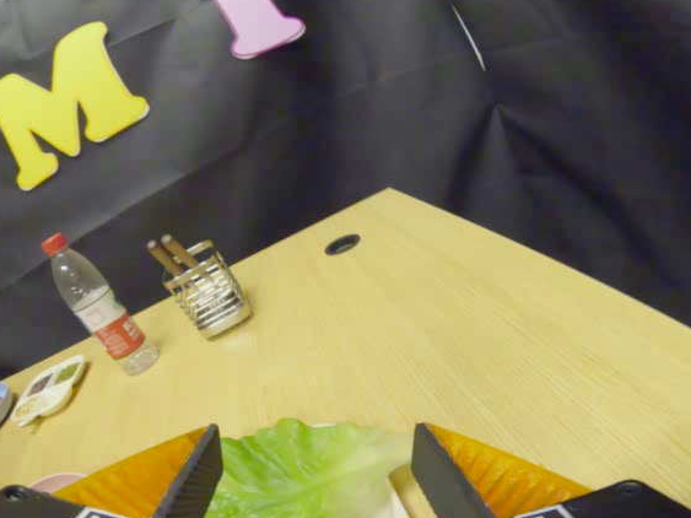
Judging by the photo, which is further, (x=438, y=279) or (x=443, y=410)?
(x=438, y=279)

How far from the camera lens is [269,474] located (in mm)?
217

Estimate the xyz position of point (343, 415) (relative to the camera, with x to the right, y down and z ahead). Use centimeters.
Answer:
(-0.1, 13.3, 27.3)

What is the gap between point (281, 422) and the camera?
260 mm

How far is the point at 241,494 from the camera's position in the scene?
0.203 meters

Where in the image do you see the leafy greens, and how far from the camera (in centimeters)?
[295, 487], 20.2 centimeters

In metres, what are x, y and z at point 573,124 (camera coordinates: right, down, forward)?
(0.430, -0.285, 0.609)

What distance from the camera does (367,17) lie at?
0.704m

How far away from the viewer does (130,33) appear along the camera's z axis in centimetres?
61.5

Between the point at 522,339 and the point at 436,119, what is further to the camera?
the point at 436,119

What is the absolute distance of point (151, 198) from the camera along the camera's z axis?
0.744 metres

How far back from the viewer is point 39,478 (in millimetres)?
294

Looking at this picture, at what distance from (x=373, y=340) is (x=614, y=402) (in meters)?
0.212

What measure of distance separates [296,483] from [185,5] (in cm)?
94.1

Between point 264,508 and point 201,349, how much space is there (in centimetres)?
29.6

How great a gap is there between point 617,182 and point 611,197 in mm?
40

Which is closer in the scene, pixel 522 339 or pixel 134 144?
pixel 522 339

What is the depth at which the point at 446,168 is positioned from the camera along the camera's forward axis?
0.850 metres
